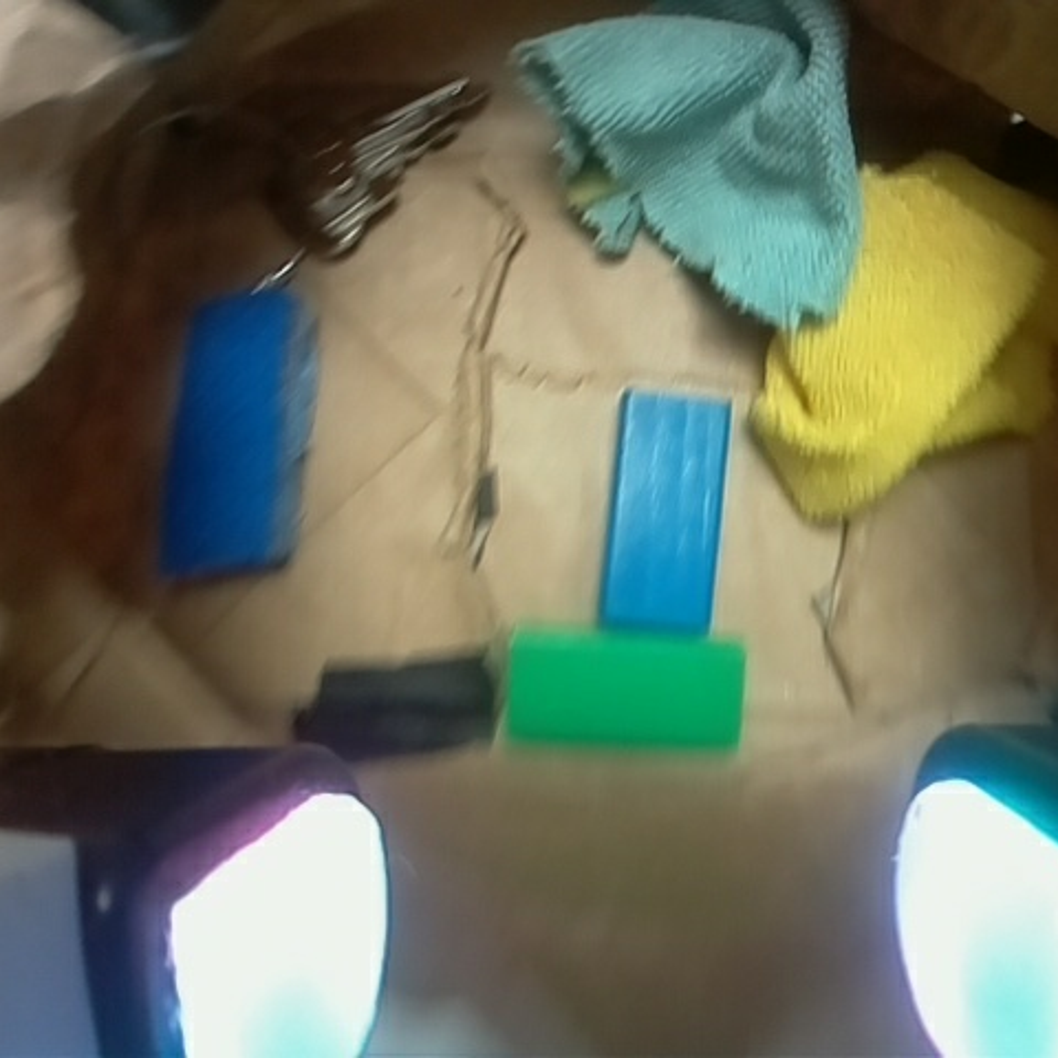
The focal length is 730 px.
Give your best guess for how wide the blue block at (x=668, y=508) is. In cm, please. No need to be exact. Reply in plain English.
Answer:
It's about 3 cm across.
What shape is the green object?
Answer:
The green object is a rectangular block.
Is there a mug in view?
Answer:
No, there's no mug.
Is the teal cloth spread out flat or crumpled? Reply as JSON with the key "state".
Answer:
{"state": "crumpled"}
